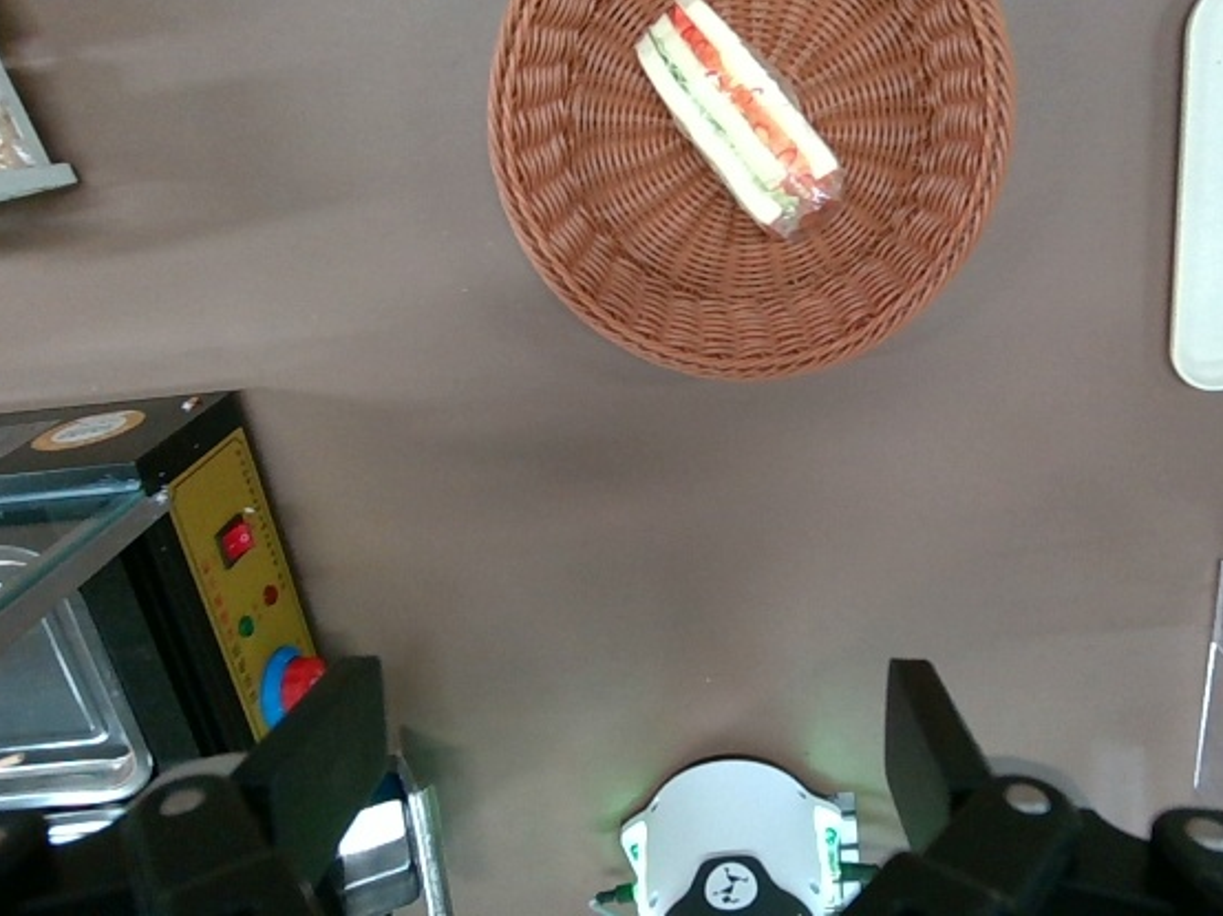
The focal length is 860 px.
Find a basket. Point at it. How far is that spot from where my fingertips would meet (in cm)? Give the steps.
Where the fingertips would meet: pixel (642, 672), depth: about 16.3 cm
Basket: pixel (592, 232), depth: about 53.4 cm
Forward = object depth - fingertip depth = 53.4 - 16.3 = 37.1 cm
Right of the fingertips: about -5.9 cm
Down from the fingertips: about -15.5 cm
Distance = sqrt(forward^2 + right^2 + down^2) = sqrt(37.1^2 + (-5.9)^2 + (-15.5)^2) = 40.6 cm
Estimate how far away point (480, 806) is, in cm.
72.4
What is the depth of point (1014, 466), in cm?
61.4
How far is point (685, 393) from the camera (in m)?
0.591
